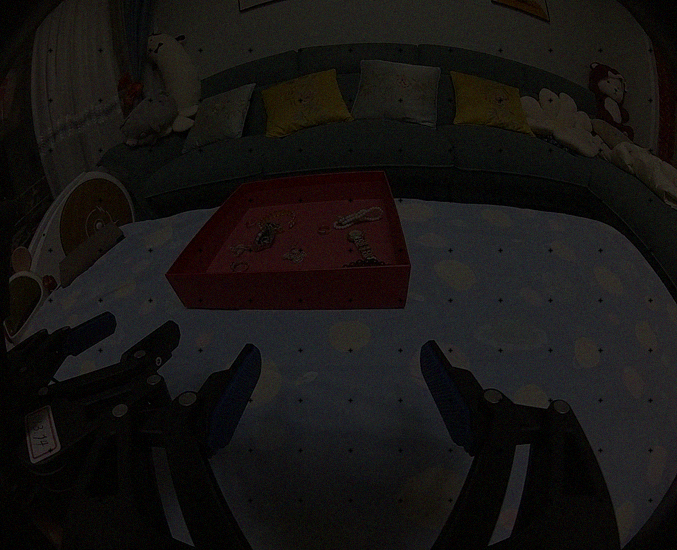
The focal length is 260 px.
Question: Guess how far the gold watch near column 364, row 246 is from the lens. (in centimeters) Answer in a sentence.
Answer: From where the picture was taken, the gold watch near column 364, row 246 is about 29.8 cm away.

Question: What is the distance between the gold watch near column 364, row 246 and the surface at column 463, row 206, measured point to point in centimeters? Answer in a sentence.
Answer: The 3D distance between the gold watch near column 364, row 246 and the surface at column 463, row 206 comes to 20.0 cm.

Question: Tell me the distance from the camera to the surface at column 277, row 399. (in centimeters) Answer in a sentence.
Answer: As far as I can tell, the surface at column 277, row 399 is 17.5 cm from the camera.

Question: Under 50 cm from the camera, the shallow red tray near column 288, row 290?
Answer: yes

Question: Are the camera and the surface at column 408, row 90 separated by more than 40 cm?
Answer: yes

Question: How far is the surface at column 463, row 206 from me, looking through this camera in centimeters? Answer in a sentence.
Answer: The distance between the lens and the surface at column 463, row 206 is 37.3 cm.

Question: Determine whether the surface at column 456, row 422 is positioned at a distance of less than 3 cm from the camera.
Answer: no

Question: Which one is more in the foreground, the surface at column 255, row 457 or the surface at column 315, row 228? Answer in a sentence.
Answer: The nearer to the camera, of the surface at column 255, row 457 and the surface at column 315, row 228, is the surface at column 255, row 457.

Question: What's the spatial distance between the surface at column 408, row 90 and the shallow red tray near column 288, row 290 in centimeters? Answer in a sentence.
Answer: Taking depth into account, the surface at column 408, row 90 and the shallow red tray near column 288, row 290 are 120.5 cm apart.

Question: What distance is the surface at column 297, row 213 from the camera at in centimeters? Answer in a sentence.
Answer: In camera coordinates, the surface at column 297, row 213 has a depth of 39.6 cm.

